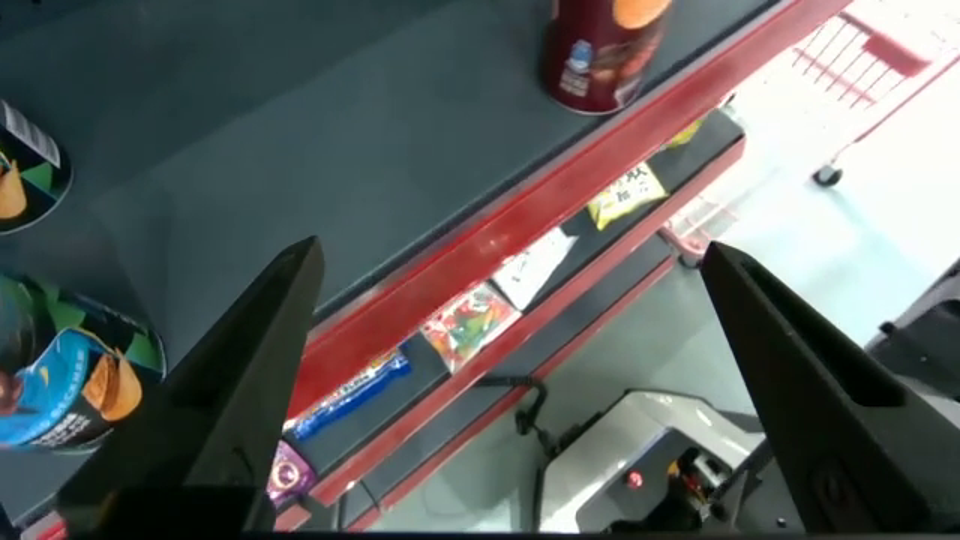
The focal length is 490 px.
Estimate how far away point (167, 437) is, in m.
0.070
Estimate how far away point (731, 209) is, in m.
1.282
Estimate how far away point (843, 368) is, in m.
0.088
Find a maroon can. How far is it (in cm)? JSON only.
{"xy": [605, 32], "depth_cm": 25.0}
